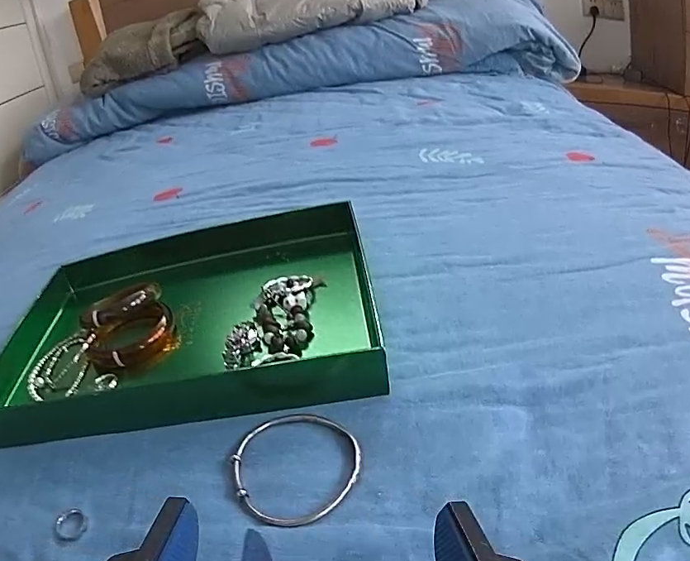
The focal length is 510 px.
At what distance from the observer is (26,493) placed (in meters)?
0.255

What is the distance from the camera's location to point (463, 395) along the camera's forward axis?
0.918 ft

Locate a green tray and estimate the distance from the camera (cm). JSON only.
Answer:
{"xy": [180, 404], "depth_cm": 28.3}

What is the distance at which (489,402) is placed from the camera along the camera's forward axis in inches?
10.75

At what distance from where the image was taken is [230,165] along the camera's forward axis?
2.502 ft

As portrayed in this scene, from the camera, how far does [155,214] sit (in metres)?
0.623

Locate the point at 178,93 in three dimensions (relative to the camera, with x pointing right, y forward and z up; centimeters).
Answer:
(-43.0, 125.9, 51.6)

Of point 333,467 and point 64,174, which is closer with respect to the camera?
point 333,467

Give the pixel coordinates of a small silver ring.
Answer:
[70, 524]

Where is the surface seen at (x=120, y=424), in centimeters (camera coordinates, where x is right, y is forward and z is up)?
(-14.1, 28.7, -8.6)

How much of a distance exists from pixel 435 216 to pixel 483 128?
358 mm

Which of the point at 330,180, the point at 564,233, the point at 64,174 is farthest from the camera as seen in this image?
the point at 64,174

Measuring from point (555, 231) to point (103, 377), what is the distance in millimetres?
401

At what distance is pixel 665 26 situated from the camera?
1297mm

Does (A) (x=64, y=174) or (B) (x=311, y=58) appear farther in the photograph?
(B) (x=311, y=58)

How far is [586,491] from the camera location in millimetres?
212

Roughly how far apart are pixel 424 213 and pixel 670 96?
1.350 metres

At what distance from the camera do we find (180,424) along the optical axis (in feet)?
0.949

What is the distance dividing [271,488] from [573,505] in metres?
0.152

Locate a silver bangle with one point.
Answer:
(297, 470)
